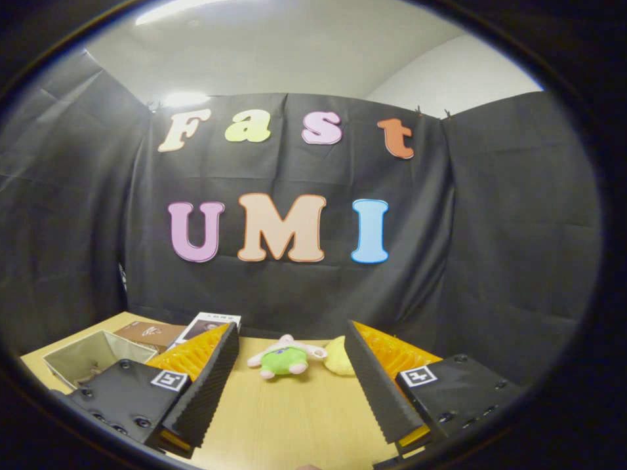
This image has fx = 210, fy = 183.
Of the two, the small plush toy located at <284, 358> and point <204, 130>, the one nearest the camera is the small plush toy located at <284, 358>.
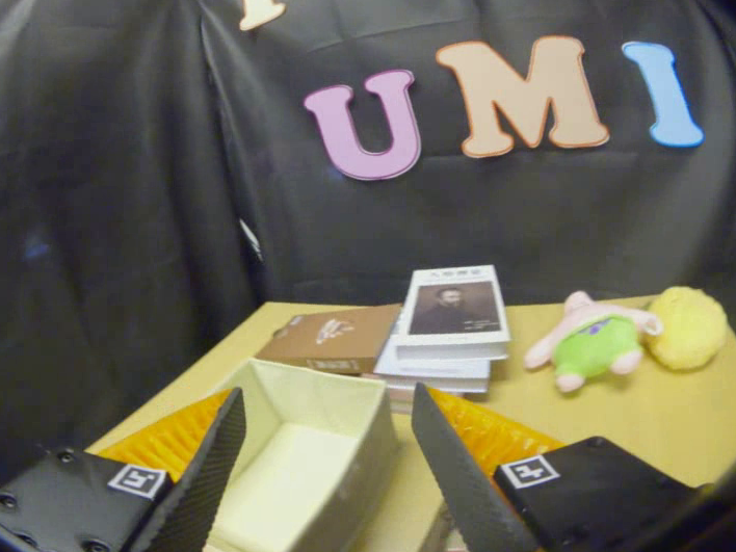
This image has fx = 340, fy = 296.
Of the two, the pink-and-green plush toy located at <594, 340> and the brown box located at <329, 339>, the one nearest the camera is the pink-and-green plush toy.
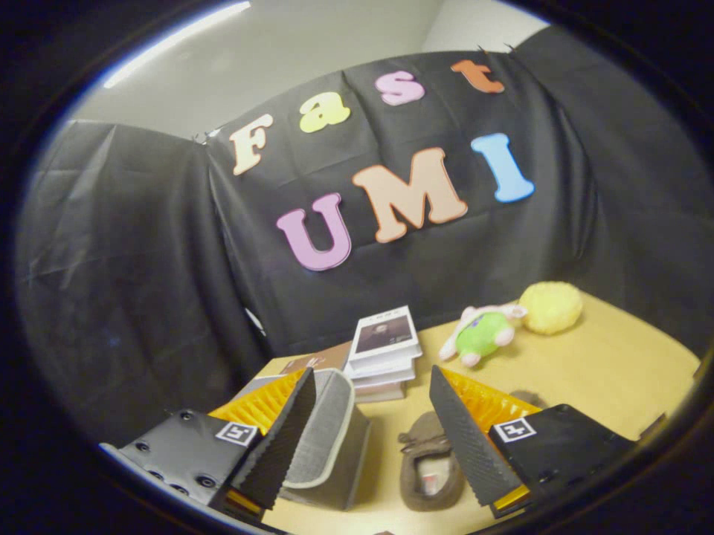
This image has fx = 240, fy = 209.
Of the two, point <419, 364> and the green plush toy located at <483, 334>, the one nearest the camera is the green plush toy located at <483, 334>.
